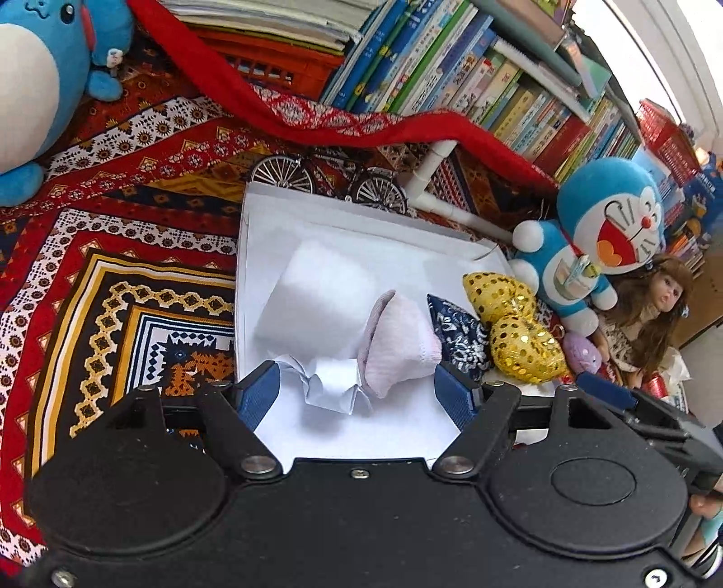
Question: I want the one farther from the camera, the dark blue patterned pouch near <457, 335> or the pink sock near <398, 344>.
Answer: The dark blue patterned pouch is more distant.

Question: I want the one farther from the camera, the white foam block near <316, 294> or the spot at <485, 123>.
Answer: The spot at <485, 123> is more distant.

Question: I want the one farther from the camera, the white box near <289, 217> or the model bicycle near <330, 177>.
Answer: The model bicycle is more distant.

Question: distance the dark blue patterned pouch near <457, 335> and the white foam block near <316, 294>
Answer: Roughly 119 millimetres in a straight line.

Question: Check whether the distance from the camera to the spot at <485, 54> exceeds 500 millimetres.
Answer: No

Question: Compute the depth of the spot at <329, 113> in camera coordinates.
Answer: About 289 millimetres from the camera.

